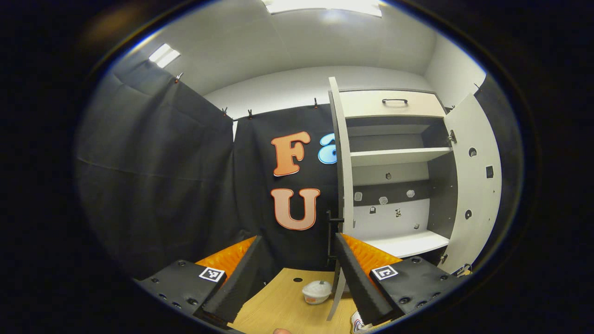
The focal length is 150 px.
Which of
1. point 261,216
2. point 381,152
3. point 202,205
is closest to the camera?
point 381,152

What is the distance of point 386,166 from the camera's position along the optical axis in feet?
2.068

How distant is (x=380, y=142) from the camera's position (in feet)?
2.092

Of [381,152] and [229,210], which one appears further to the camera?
[229,210]

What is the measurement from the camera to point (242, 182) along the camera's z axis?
3.084 feet

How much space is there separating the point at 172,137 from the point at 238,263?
0.727 m

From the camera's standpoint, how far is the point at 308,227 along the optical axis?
2.594 ft

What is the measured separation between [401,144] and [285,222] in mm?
808

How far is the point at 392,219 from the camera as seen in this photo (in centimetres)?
59.2

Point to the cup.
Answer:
(317, 292)

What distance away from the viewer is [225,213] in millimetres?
790

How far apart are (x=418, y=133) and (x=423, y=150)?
30.0cm

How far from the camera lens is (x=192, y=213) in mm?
567

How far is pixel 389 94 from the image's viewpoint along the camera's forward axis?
1.401 ft

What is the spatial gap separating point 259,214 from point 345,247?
2.849 feet

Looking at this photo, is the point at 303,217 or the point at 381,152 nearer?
the point at 381,152

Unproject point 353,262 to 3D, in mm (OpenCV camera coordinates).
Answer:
(42, 79, 84)

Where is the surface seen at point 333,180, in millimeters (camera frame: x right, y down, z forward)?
(202, 71, 787)
